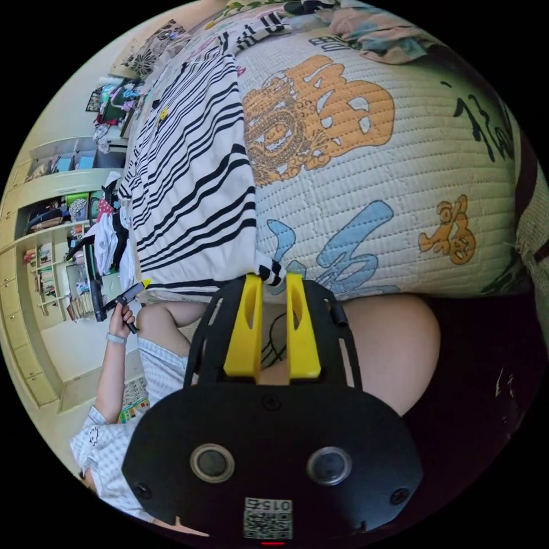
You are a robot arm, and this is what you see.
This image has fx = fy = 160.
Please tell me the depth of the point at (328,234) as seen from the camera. 13.1 centimeters.
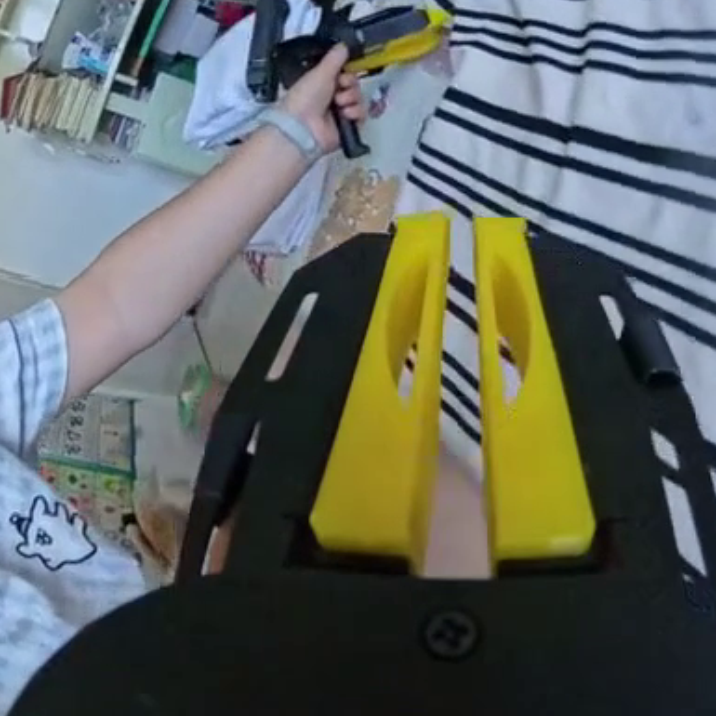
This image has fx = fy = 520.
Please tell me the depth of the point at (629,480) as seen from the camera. 6.5 centimeters.
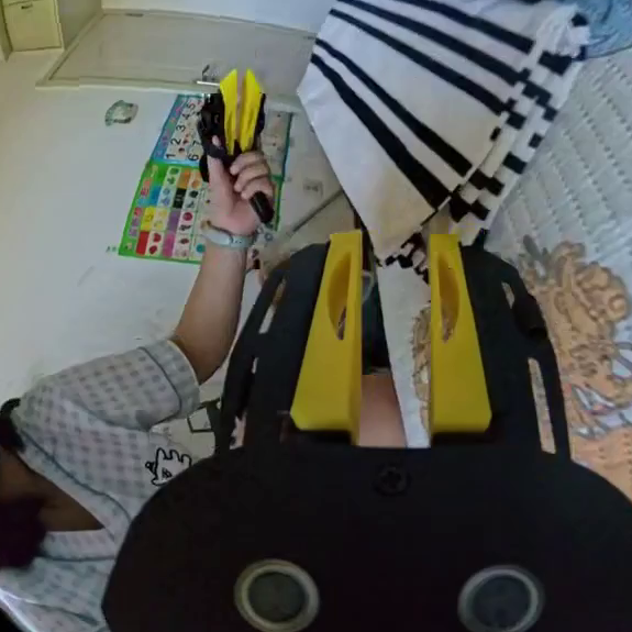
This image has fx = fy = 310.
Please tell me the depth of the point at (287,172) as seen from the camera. 153.9 centimeters.
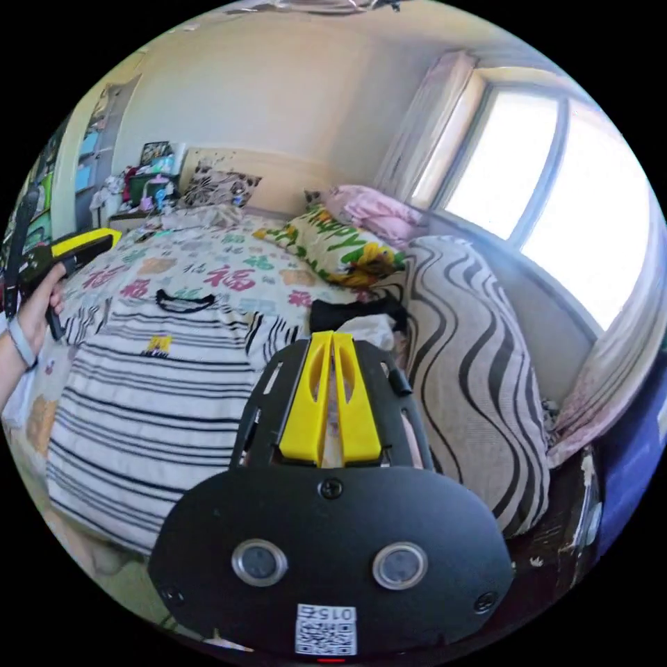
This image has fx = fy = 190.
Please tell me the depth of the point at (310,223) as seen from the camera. 118.4 centimeters.
